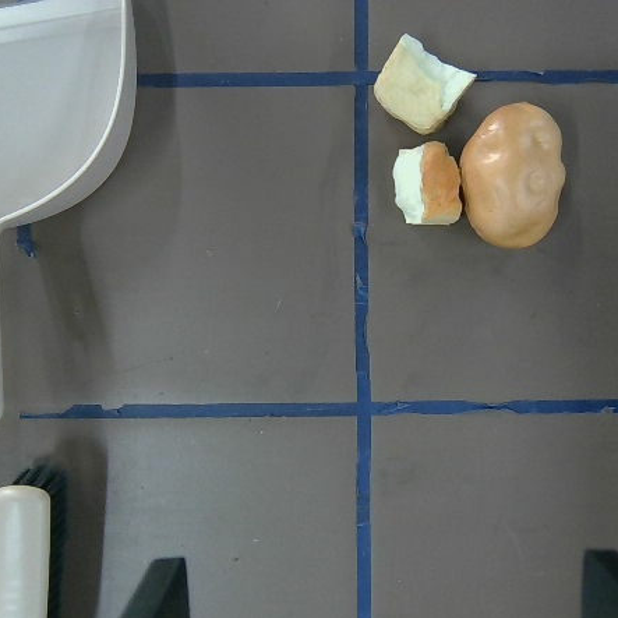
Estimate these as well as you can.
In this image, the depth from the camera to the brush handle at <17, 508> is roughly 41.9 centimeters.
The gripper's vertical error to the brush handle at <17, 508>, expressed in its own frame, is 8.3 centimeters down.
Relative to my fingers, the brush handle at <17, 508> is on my left.
